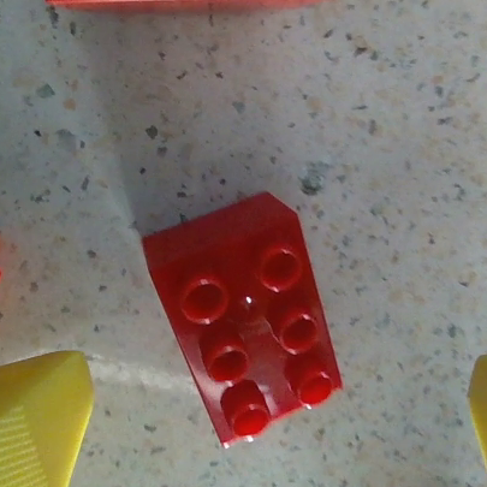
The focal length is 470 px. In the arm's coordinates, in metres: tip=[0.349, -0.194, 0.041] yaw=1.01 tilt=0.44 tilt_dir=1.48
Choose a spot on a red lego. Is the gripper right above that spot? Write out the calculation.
Red lego: pixel (231, 273)
Spot straight below the gripper: (264, 355)
Error right in the picture ~ -0.006 m
Error up in the picture ~ 0.020 m
Picture right, in the arm's axes = (cos(yaw), sin(yaw)) = (cos(1.01), sin(1.01)) = (0.532, 0.847)
Picture up, in the arm's axes = (-sin(yaw), cos(yaw)) = (-0.847, 0.532)
Move = error right * picture right + error up * picture up = -0.006 * (0.532, 0.847) + 0.020 * (-0.847, 0.532) = (-0.020, 0.006) m
New position = tip + move = (0.349, -0.194) + (-0.020, 0.006) = (0.329, -0.188) m
Length of the move = sqrt((-0.020)**2 + 0.006**2) = 0.021 m
Lined up (within 0.02 m)? 0.021 >= 0.02, so no
